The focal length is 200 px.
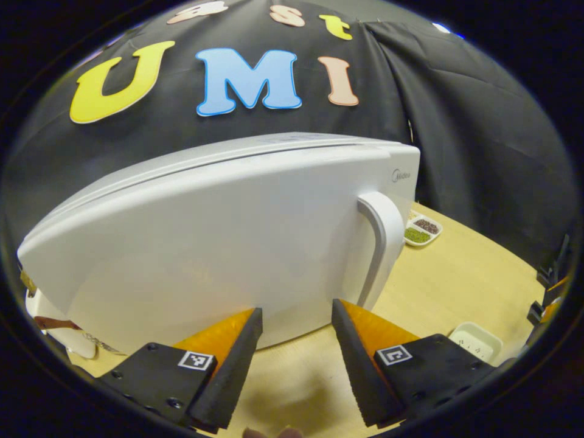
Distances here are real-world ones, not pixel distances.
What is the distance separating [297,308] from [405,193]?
0.171 metres

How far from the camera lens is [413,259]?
36.2 centimetres

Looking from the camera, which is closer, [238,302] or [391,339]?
[391,339]

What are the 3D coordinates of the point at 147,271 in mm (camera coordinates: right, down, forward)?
(-85, 35, 87)

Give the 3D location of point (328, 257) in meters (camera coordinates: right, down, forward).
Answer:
(0.029, 0.034, 0.148)

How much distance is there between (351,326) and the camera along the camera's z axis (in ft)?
0.319

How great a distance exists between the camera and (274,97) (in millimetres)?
534

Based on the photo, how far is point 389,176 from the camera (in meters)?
0.150

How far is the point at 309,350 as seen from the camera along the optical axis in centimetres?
20.7

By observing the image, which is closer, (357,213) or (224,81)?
(357,213)

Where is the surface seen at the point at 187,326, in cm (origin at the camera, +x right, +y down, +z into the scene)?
(-8.6, 10.0, 11.8)

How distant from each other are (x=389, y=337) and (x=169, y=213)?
0.451 feet

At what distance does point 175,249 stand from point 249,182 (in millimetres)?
58

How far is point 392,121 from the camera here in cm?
77.4

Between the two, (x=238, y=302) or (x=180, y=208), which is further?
(x=238, y=302)

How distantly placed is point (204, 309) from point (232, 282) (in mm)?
38

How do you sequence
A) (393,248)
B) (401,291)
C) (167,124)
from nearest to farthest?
(393,248) → (401,291) → (167,124)

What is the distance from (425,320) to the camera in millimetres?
221

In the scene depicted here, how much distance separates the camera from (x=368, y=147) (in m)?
0.135

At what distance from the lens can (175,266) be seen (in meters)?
0.094

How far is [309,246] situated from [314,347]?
0.195 metres

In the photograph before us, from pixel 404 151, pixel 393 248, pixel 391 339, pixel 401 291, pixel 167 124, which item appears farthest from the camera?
pixel 167 124

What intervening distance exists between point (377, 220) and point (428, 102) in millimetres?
1004
